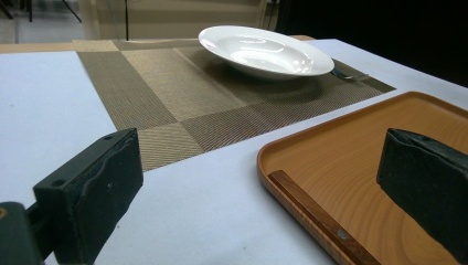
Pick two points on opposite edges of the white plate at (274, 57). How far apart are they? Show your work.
Real span ≈ 19.6 cm
Opposite edges: (199, 38), (329, 70)
Apparent span = √((329 - 199)² + (70 - 38)²) = 134 px
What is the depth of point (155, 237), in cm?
14.2
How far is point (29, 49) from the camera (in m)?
0.333
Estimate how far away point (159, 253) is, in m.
0.135
